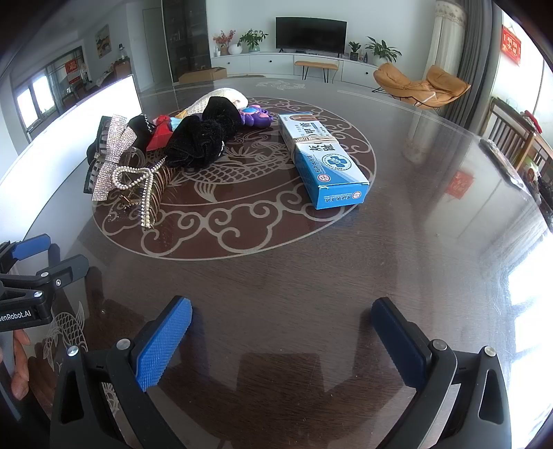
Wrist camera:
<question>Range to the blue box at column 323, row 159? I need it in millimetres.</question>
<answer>155mm.</answer>
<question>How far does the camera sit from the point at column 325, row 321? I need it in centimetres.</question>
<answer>Roughly 11cm from the viewpoint.</answer>
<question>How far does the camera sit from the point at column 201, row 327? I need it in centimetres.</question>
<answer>It's 11cm away.</answer>
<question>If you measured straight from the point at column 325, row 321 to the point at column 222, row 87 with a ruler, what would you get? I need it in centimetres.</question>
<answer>Approximately 51cm.</answer>
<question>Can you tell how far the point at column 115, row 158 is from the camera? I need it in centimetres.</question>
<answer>I'd estimate 15cm.</answer>
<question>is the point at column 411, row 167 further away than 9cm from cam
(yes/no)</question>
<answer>yes</answer>
